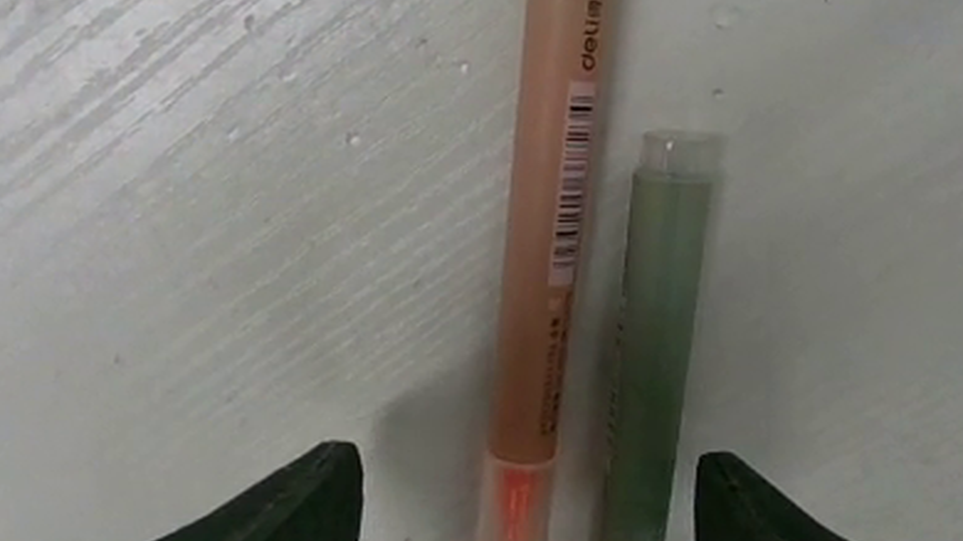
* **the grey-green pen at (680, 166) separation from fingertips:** 0.051 metres
